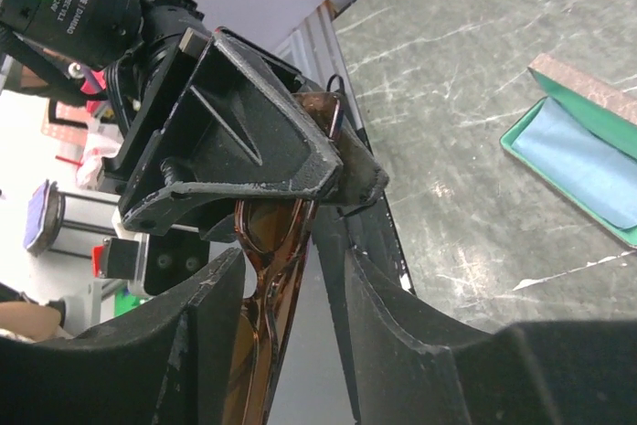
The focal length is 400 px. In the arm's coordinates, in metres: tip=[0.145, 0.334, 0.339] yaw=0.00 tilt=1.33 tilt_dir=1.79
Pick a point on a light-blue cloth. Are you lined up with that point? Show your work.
Light-blue cloth: pixel (621, 189)
Where the gripper would land if lowered vertically: (291, 253)
Error right in the image ≈ 0.099 m
Error up in the image ≈ 0.105 m
Image right, in the arm's axes = (cos(yaw), sin(yaw)) = (cos(0.00), sin(0.00)) = (1.000, 0.000)
Image up, in the arm's axes = (-sin(yaw), cos(yaw)) = (0.000, 1.000)
Move = error right · image right + error up · image up = 0.099 · (1.000, 0.000) + 0.105 · (0.000, 1.000) = (0.099, 0.105) m
Target = tip + move = (0.145, 0.334) + (0.099, 0.105) = (0.244, 0.439) m
Distance to move = √(0.099² + 0.105²) = 0.144 m
Lined up (within 0.02 m)? 0.144 ≥ 0.02, so no
